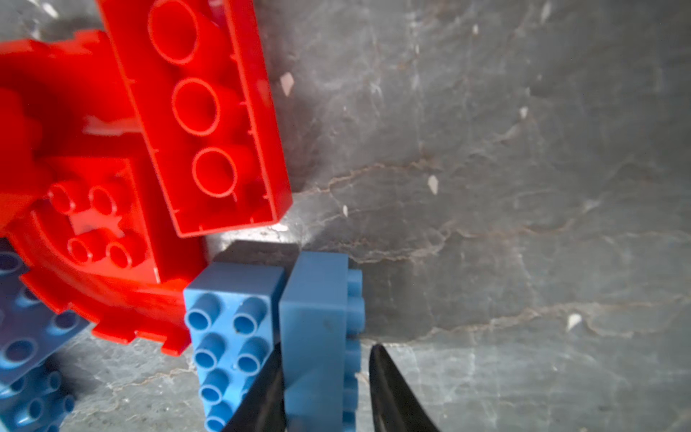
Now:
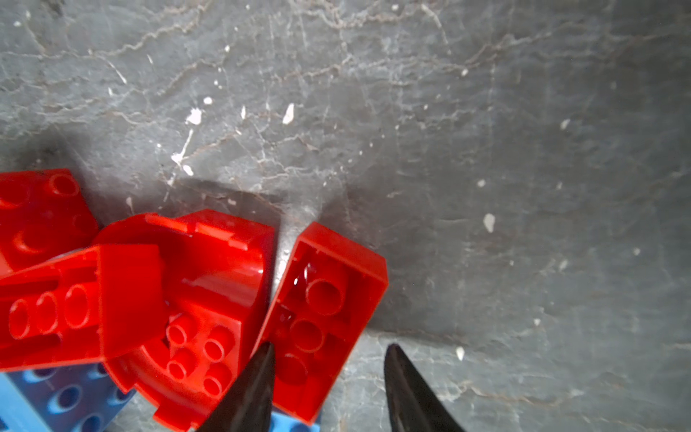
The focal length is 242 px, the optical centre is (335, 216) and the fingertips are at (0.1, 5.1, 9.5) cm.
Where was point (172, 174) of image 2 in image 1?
[34, 21]
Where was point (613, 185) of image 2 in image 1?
out of view
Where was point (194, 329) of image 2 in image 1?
[85, 191]
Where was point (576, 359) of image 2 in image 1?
[584, 156]
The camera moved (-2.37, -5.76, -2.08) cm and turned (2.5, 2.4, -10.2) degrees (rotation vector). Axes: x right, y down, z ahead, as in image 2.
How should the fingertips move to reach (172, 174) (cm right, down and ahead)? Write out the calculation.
In image 1: (34, 21)
Lens distortion: small
Corrected for the turn = (34, 21) rotated by (-2.5, -2.4, 10.2) degrees = (59, -22)
Shift in y = -22 − 174 = -196 px
Pixels from centre = -22 − 216 = -238 px
Depth = (focal length × move down − pixels from centre × move ahead) / shift = (242 × (-5.76) − (-238) × (-2.08)) / (-196) = (-1393.92 − 495.04) / (-196) = -1888.96 / (-196) = 9.6 cm
Right of the camera = (x − centre x) × depth / focal length = (172 − 335) × 9.6 / 242 = -6.5 cm
Down from the camera = (y − centre y) × depth / focal length = (174 − 216) × 9.6 / 242 = -1.7 cm
Offset = (right, down, depth) − fingertips = (-6.5, -1.7, 9.6) − (0.1, 5.1, 9.5) = (-6.6, -6.8, 0.1) cm
Between the fingers? no
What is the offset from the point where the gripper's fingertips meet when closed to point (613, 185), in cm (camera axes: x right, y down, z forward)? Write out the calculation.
In image 1: out of view, so can't triangulate
Estimated depth ≈ 8.6 cm
Right of the camera = (x − centre x) × depth / focal length = (613 − 335) × 8.6 / 242 = 9.9 cm
Down from the camera = (y − centre y) × depth / focal length = (185 − 216) × 8.6 / 242 = -1.1 cm
Offset = (right, down, depth) − fingertips = (9.9, -1.1, 8.6) − (0.1, 5.1, 9.5) = (9.8, -6.2, -0.9) cm
Between the fingers? no
